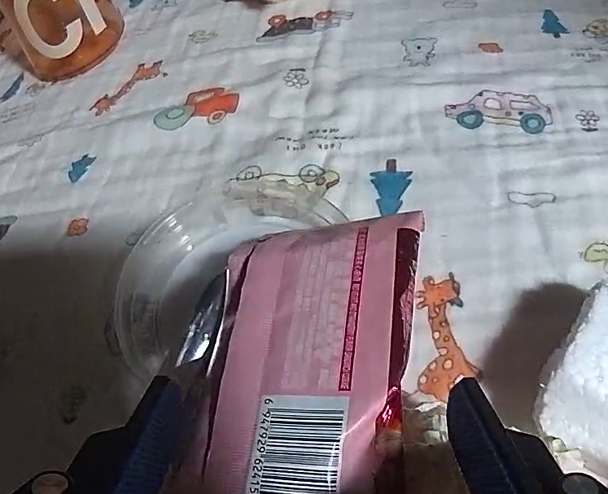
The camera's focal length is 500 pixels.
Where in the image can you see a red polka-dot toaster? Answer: Can't see any red polka-dot toaster.
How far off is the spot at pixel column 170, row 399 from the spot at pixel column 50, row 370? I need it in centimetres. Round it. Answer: 12
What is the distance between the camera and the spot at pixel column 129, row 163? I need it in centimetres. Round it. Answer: 25
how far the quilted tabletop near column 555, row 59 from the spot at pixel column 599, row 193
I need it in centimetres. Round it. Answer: 10
